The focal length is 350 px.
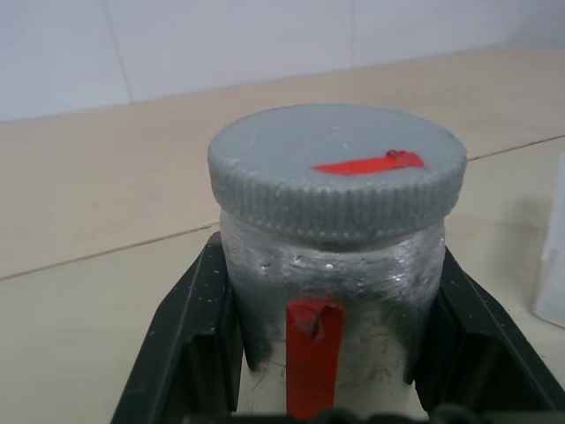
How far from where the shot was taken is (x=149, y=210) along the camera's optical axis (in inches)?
9.57

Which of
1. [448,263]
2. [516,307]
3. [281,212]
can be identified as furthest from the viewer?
[516,307]

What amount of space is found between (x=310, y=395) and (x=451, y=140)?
0.182 feet

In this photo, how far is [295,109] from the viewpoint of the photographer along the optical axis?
3.09 inches

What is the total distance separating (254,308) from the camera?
64 millimetres

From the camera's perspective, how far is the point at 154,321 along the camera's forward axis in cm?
6.0

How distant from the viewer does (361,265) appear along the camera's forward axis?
0.055 m

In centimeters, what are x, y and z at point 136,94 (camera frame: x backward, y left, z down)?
(-52.4, 22.2, -18.1)

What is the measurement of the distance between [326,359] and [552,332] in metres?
0.130

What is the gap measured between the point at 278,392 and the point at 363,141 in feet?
0.174

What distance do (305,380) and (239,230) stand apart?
0.031m

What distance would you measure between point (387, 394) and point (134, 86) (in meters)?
0.560

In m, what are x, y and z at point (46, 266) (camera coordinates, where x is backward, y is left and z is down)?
(-0.201, 0.138, 0.031)

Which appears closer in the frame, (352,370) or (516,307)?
(352,370)

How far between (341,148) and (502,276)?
0.150 m

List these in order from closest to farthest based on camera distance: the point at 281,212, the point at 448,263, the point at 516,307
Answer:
the point at 281,212 → the point at 448,263 → the point at 516,307

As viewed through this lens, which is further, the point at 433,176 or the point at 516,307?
the point at 516,307

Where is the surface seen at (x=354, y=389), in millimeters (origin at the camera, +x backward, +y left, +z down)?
(-66, -14, 34)

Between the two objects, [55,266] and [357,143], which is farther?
[55,266]

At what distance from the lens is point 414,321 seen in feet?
0.206

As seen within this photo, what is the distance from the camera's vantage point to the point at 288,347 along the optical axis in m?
0.063

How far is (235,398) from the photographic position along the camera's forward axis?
0.223 ft

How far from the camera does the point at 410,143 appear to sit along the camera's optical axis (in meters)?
0.064
